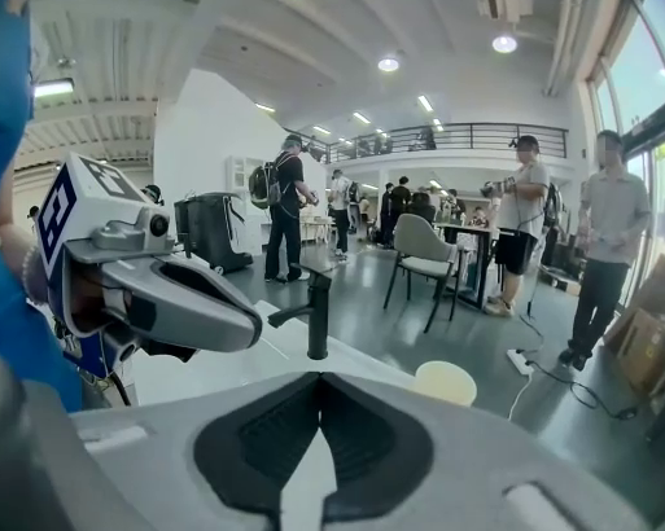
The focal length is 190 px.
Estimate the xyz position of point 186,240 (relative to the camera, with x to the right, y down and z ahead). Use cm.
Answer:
(-104.5, -19.3, 118.7)

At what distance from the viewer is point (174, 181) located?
88.52 inches

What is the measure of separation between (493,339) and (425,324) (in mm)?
540

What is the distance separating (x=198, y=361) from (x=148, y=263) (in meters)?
0.348

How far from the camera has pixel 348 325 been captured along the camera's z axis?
55.09 inches

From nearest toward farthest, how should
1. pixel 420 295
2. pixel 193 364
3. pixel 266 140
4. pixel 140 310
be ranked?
pixel 140 310
pixel 193 364
pixel 420 295
pixel 266 140

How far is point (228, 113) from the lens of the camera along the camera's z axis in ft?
9.585

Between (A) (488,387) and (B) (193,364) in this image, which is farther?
(A) (488,387)

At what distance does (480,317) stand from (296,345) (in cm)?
180.0

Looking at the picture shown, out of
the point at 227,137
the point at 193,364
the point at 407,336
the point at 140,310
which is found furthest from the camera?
the point at 227,137

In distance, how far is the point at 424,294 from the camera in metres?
1.996

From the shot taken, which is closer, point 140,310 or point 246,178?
point 140,310

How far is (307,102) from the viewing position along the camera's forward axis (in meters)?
5.882

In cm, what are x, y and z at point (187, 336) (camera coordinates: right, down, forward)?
(-8.4, 4.1, 9.2)

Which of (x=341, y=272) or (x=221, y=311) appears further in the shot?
(x=341, y=272)

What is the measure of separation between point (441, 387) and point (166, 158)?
347.0 cm

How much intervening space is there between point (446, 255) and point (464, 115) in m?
5.932

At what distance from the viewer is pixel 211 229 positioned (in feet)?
7.093

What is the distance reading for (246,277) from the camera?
2332 millimetres

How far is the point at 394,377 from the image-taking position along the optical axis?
0.333 m

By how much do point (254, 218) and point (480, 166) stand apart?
566.5 cm

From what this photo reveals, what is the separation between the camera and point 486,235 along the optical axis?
1.519 meters

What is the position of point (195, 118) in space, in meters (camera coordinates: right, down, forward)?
(-2.235, -2.492, 2.386)
